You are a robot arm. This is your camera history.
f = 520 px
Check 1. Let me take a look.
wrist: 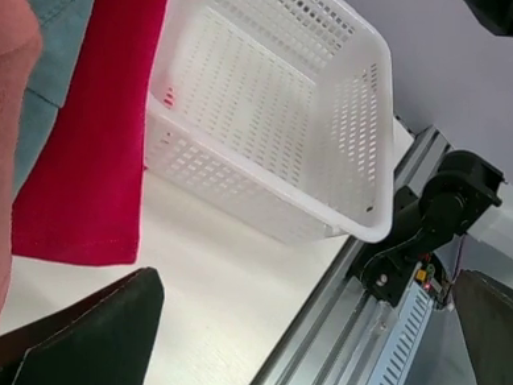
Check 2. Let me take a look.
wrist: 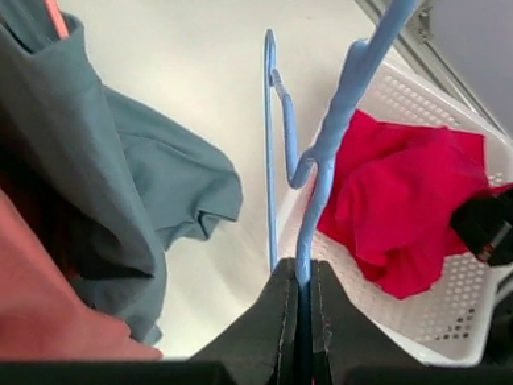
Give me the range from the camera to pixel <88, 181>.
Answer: around 27.3cm
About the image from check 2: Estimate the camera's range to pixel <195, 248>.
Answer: around 59.2cm
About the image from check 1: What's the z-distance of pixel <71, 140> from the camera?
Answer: around 24.1cm
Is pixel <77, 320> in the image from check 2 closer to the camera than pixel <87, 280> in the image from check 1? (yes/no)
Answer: yes
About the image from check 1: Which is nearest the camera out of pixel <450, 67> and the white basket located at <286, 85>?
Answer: the white basket located at <286, 85>
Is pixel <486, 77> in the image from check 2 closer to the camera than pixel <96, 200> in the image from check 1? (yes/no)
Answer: no
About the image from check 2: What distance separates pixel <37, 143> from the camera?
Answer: around 32.2cm
